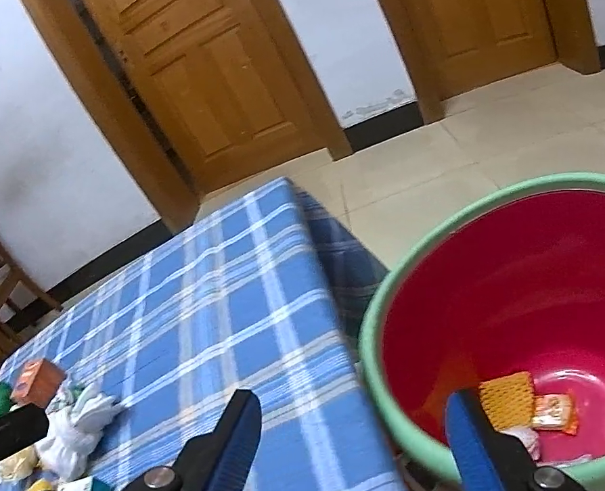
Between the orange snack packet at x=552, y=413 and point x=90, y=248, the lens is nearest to the orange snack packet at x=552, y=413.
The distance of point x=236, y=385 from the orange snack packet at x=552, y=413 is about 0.33 meters.
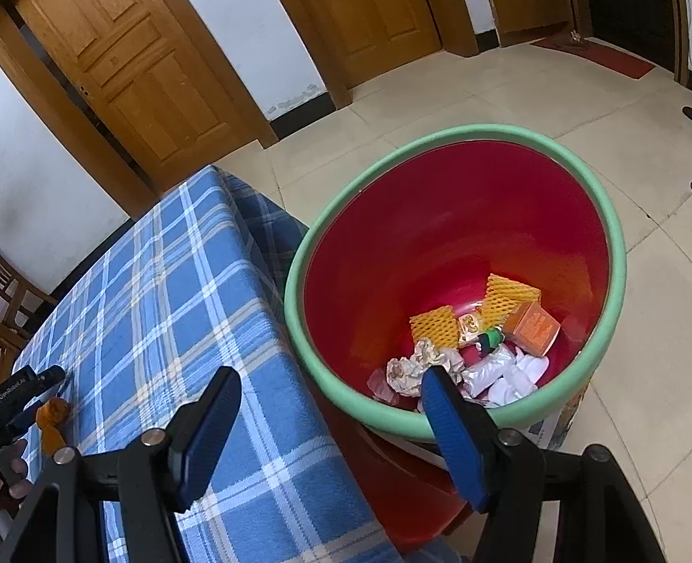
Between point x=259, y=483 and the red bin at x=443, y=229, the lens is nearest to point x=259, y=483.
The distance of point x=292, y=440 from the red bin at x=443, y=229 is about 0.27 meters.
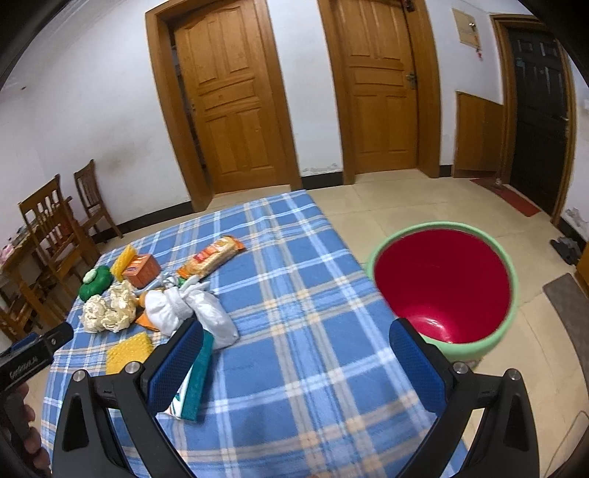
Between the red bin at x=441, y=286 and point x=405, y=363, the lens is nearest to point x=405, y=363.
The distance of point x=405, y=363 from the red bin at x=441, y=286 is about 0.40 meters.
